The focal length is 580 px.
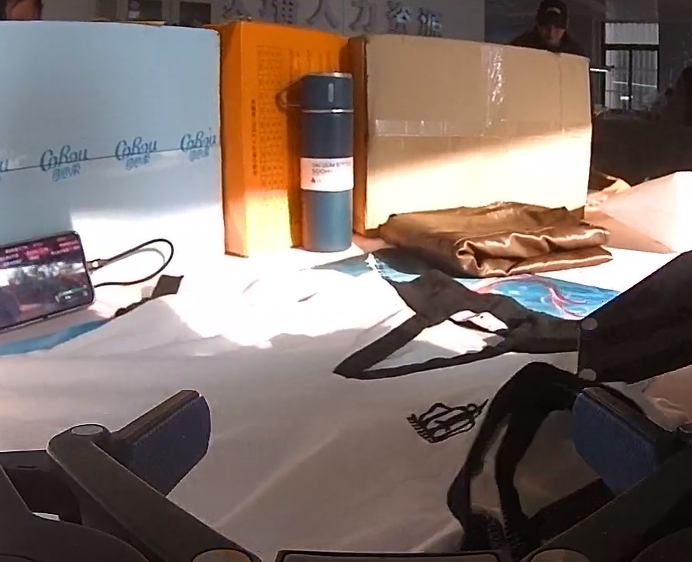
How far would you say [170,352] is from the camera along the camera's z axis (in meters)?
0.40

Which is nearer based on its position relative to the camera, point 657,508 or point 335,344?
point 657,508

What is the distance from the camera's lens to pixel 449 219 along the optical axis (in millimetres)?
739

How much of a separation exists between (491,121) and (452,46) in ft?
0.42

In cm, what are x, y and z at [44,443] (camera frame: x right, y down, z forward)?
(-17.4, 9.4, 29.0)

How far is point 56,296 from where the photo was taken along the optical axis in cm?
50.6

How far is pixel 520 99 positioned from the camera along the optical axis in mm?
838

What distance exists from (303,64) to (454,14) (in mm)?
6012

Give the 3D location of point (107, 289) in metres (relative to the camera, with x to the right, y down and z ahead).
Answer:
(-0.252, 0.011, 0.574)

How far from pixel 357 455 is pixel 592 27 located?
6721mm

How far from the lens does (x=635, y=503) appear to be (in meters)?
0.07

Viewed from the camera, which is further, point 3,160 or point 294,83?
point 294,83

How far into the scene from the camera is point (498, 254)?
605 millimetres

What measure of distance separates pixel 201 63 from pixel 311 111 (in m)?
0.15

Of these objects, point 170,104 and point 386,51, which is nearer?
point 170,104

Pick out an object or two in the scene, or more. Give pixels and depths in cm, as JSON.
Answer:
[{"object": "orange box", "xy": [256, 139], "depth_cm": 68.8}, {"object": "light-blue board", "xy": [3, 139], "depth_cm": 45.7}, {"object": "white shirt", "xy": [307, 418], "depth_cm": 31.8}, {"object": "folded brown garment", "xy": [491, 240], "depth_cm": 60.5}, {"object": "black strap", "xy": [431, 332], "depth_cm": 44.8}, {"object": "phone", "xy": [11, 286], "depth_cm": 47.2}]

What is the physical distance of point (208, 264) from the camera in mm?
687

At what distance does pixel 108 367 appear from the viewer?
373 mm
